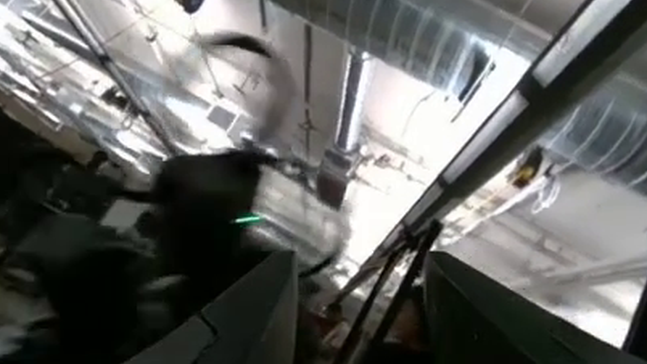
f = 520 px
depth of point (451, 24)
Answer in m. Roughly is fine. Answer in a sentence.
The depth is 2.4 m.
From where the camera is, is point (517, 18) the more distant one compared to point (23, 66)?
no
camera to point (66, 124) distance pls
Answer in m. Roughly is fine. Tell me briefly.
About 5.5 m.
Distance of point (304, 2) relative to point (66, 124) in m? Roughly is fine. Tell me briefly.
Just about 3.8 m.
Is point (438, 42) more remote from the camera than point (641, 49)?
yes
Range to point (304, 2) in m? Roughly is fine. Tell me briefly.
Approximately 2.7 m.
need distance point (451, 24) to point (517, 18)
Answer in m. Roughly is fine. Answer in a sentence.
It comes to 0.3 m.
